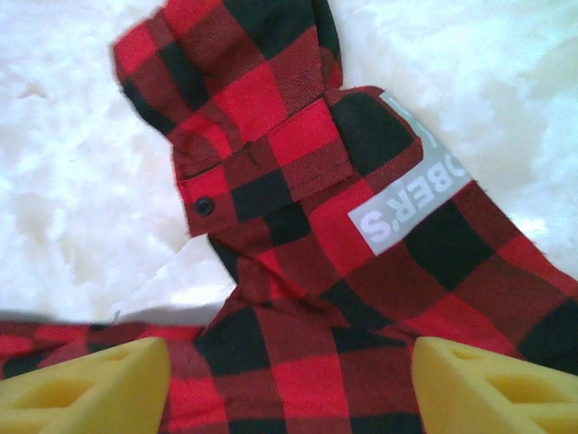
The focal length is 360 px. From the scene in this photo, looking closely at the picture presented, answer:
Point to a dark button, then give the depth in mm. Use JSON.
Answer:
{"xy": [205, 206], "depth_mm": 219}

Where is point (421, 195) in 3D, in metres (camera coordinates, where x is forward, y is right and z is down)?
(0.187, 0.070, -0.013)

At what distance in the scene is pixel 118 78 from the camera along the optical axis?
7.16 inches

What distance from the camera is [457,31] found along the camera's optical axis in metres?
0.196

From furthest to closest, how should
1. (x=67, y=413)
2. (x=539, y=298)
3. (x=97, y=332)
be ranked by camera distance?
(x=97, y=332)
(x=539, y=298)
(x=67, y=413)

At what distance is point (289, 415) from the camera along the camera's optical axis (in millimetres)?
219

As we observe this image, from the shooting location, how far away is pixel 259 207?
0.207 meters

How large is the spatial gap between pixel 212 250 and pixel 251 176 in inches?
2.45

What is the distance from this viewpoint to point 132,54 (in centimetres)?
17.6

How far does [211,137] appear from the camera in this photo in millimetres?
210

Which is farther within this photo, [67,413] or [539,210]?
[539,210]

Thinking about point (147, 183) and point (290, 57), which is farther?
point (147, 183)

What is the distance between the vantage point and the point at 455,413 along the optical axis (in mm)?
72

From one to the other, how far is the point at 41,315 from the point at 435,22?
34.2 cm

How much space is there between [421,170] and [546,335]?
9.8 centimetres

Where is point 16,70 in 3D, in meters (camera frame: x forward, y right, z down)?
(0.277, -0.215, -0.119)

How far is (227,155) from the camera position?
0.211 m

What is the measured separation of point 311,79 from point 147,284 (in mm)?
176
